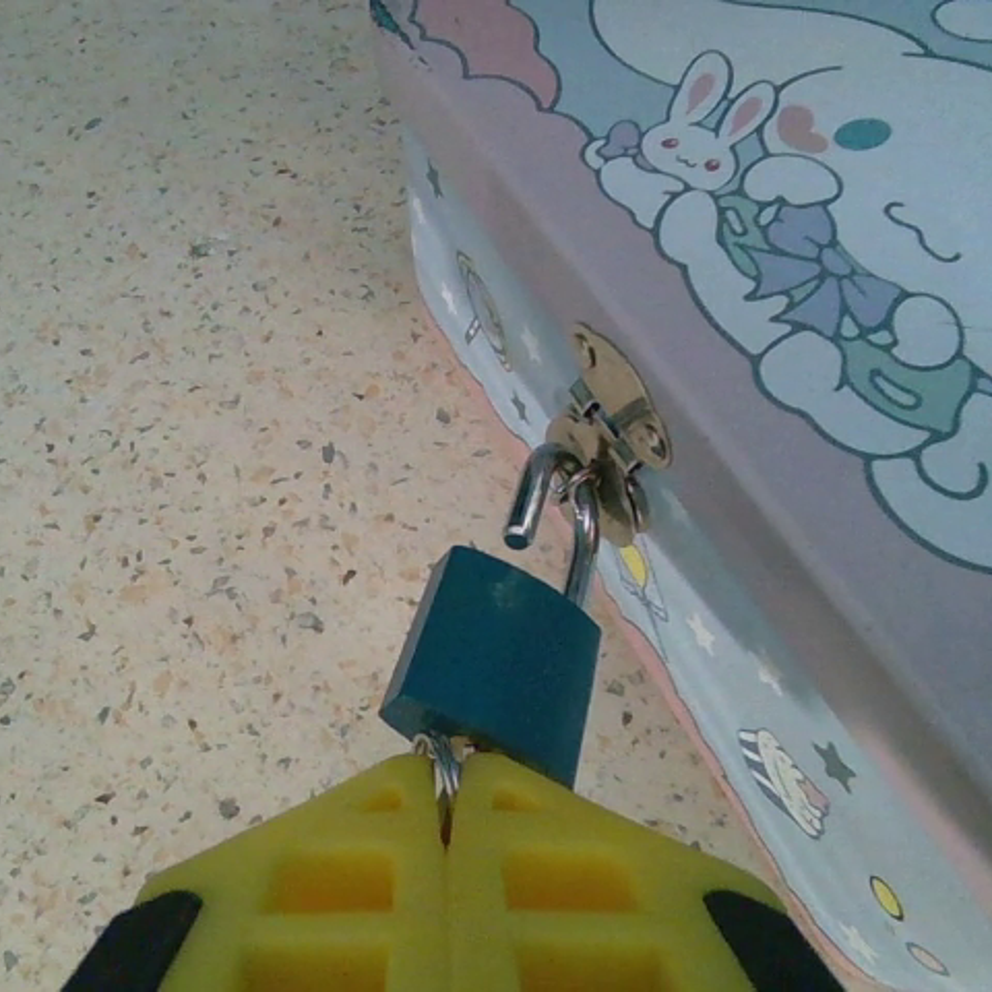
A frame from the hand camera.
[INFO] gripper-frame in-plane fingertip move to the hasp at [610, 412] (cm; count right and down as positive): (2.1, -3.6)
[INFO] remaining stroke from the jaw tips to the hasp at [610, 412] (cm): 3.4
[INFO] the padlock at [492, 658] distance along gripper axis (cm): 1.0
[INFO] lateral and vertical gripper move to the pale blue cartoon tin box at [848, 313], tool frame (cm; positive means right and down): (4.7, -5.1)
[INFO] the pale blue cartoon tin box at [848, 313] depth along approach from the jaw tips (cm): 2.7
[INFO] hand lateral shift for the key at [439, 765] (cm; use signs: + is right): -0.1
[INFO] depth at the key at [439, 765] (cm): 8.8
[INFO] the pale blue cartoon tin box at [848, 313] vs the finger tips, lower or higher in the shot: higher
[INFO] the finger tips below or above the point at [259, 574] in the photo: below
